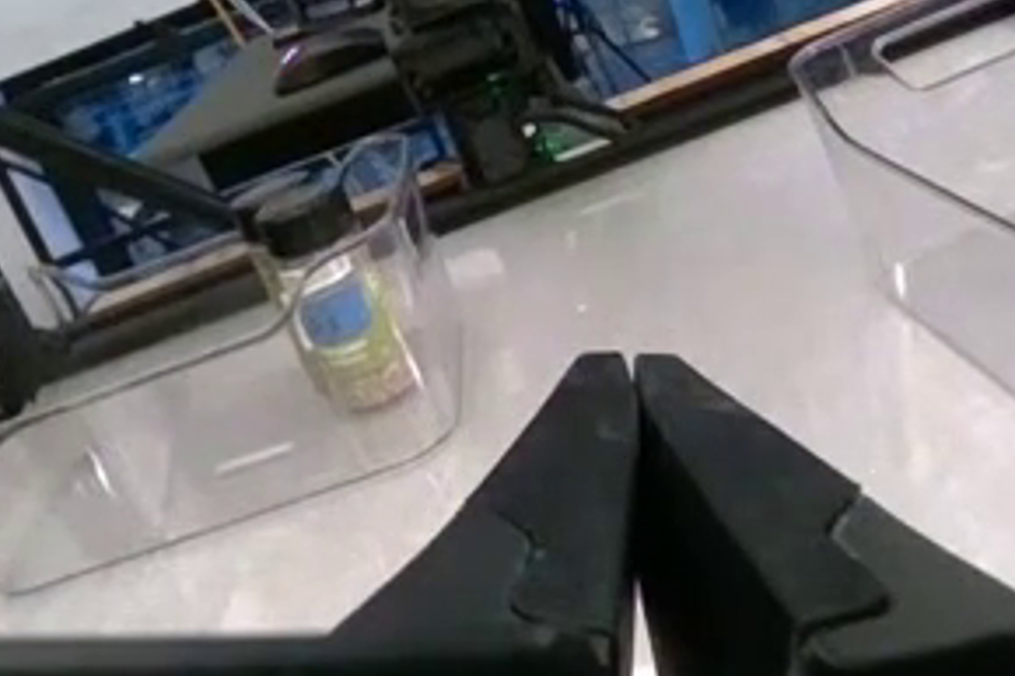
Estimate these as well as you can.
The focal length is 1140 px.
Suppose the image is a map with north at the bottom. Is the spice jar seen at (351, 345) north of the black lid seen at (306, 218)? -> yes
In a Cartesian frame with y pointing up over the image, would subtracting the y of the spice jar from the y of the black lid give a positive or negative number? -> positive
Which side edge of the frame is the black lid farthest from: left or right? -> right
